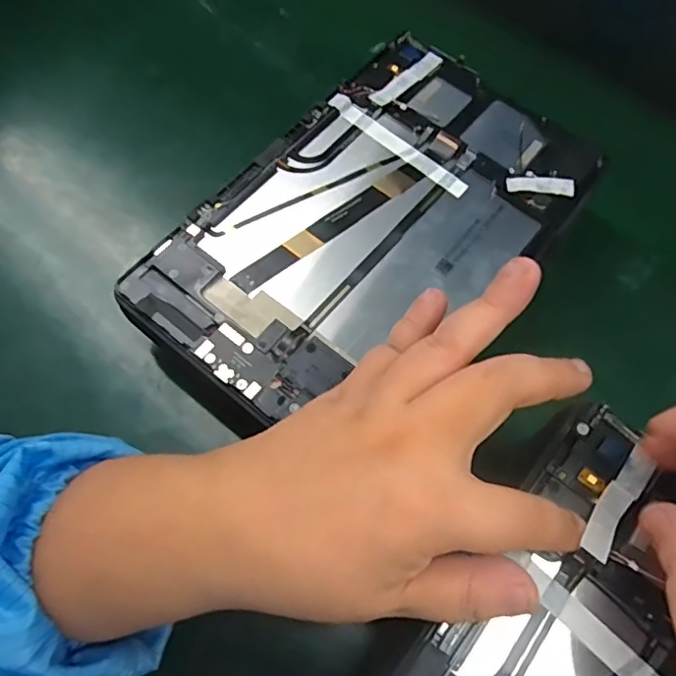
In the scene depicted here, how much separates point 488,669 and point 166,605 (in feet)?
0.363

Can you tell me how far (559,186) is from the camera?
30.4 centimetres

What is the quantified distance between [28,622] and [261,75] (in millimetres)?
394

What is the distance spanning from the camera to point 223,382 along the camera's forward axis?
250 millimetres

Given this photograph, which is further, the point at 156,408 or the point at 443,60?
the point at 443,60

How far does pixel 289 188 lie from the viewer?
0.986 feet

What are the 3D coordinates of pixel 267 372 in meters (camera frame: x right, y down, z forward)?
(-0.032, 0.016, 0.251)

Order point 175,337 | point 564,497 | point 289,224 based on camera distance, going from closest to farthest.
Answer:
point 564,497 < point 175,337 < point 289,224

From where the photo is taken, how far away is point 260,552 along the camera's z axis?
175mm

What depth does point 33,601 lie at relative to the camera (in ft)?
0.587

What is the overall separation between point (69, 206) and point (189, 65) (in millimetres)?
170

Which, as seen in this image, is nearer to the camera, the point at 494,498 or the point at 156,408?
the point at 494,498

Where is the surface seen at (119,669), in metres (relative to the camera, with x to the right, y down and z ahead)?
(-0.081, 0.123, 0.202)

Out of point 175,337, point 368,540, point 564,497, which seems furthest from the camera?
point 175,337

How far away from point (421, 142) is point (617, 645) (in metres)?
0.254

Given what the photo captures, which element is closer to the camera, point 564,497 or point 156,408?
point 564,497

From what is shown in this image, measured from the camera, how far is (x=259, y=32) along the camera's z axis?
0.434 m

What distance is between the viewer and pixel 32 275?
12.72 inches

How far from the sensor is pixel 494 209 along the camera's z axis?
0.299m

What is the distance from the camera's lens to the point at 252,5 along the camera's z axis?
43.0 centimetres

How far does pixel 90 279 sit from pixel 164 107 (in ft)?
0.416

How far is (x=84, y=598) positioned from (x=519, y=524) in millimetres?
146

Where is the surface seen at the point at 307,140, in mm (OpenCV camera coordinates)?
(-17, -110, 313)
